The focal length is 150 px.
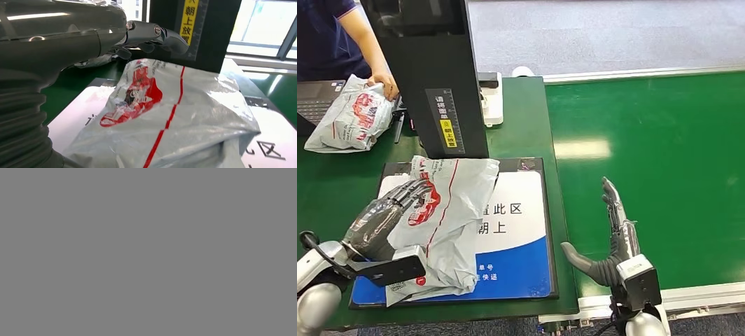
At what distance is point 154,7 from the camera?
247mm

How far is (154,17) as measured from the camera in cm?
25.4
